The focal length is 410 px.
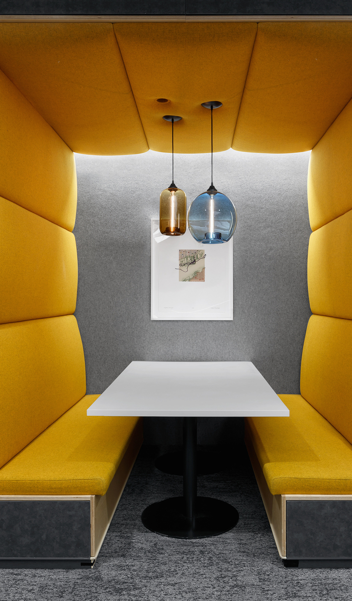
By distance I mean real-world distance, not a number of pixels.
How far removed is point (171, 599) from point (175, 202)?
2052 millimetres

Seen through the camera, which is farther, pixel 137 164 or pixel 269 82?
pixel 137 164

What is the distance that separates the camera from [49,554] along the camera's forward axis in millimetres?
1906

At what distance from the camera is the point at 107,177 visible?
11.5 feet

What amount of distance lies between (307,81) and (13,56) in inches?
58.6

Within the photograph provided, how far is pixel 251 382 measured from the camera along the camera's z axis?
2.48 meters

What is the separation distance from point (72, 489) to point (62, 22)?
2.05 meters

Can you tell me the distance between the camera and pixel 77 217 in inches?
138

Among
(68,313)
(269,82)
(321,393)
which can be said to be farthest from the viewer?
(68,313)

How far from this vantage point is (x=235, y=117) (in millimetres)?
2717

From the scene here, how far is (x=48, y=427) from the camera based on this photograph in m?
2.55

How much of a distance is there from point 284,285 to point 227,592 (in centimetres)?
228

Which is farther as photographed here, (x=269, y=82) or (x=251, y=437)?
(x=251, y=437)

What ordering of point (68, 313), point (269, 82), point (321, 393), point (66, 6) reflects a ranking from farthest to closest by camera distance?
point (68, 313) > point (321, 393) > point (269, 82) > point (66, 6)

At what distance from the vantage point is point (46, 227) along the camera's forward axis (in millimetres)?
2699

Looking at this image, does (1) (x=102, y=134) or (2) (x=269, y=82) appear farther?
(1) (x=102, y=134)

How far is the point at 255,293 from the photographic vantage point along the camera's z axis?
3.47m

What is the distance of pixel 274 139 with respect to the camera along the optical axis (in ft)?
9.75

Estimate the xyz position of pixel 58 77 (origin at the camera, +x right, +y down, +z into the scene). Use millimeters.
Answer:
(-613, -1167, 2164)

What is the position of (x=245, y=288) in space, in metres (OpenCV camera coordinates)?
(0.58, -0.10, 3.47)

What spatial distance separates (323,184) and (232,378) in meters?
1.49

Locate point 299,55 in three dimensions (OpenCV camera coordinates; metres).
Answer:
(0.59, -1.16, 1.97)

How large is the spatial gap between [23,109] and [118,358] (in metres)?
1.97
